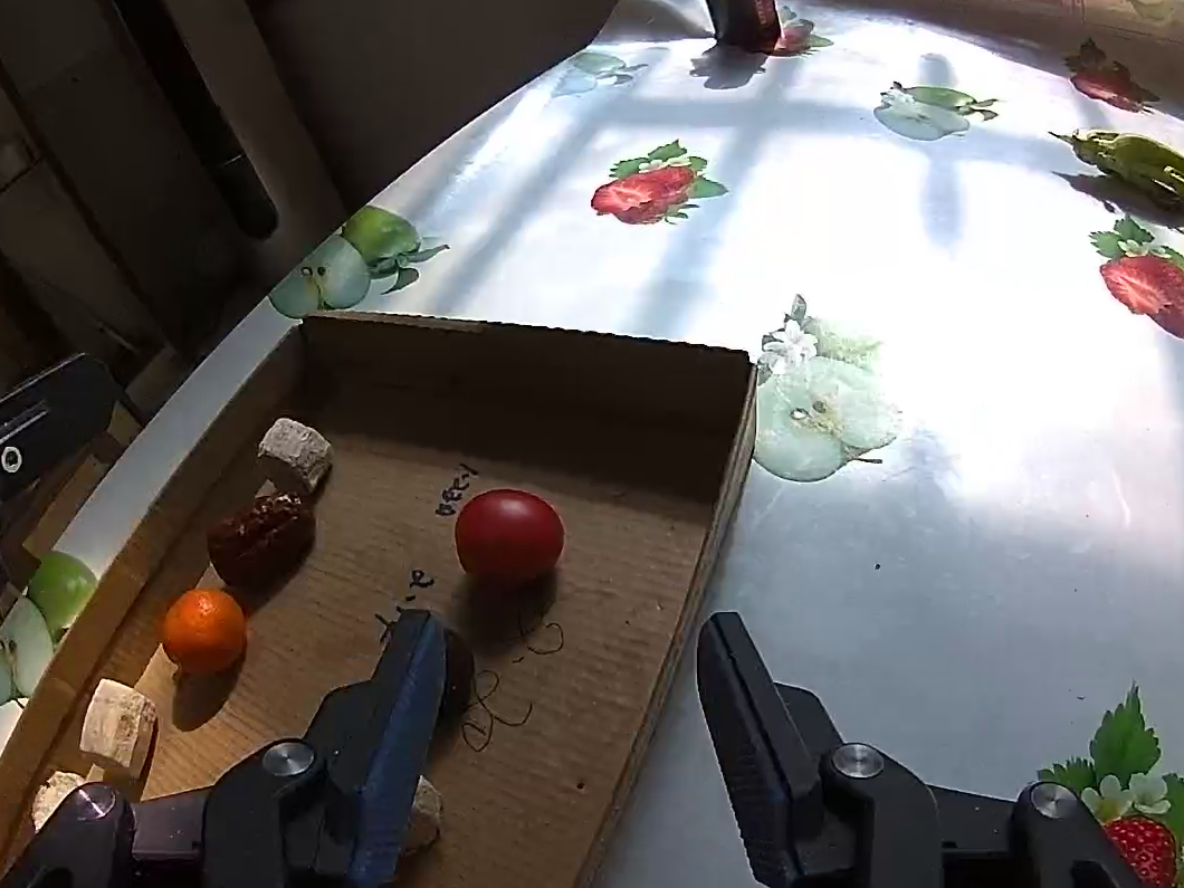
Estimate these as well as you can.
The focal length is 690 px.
A string stretched from the red tomato at column 511, row 536 to the orange at column 207, row 627 would measure 110 millimetres.
